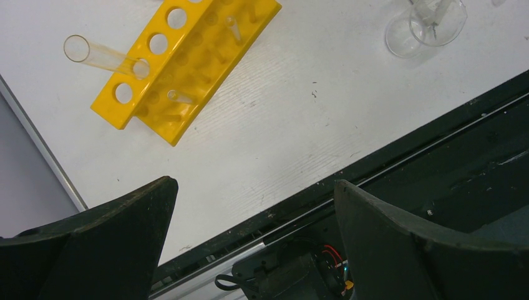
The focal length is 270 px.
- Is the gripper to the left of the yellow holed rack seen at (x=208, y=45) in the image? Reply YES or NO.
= NO
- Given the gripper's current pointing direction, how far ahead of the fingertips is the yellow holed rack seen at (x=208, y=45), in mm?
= 241
